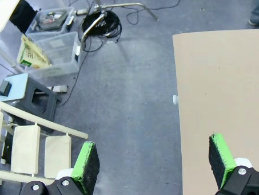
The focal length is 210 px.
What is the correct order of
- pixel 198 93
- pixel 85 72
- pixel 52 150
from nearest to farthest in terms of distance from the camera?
pixel 198 93, pixel 52 150, pixel 85 72

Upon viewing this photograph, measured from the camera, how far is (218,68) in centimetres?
56.2

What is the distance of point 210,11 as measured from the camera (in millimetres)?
1788

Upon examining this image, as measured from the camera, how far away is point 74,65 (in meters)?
1.76

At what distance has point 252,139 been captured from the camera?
1.504ft

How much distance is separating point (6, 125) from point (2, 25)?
26.98 inches

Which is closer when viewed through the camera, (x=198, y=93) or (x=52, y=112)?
(x=198, y=93)

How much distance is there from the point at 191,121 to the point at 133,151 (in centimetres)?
98.3

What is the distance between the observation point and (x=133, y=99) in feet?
5.27

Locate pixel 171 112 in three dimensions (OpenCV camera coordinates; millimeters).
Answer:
(307, 112, 1486)

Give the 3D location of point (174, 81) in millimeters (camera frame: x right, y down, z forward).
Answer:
(351, -121, 1581)

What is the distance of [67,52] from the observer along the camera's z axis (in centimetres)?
194.4

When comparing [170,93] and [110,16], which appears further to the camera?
[110,16]

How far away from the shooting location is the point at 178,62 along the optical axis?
0.60 m

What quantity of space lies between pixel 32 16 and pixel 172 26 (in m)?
1.66

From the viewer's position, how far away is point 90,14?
6.781 ft

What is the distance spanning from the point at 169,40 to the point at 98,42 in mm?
686
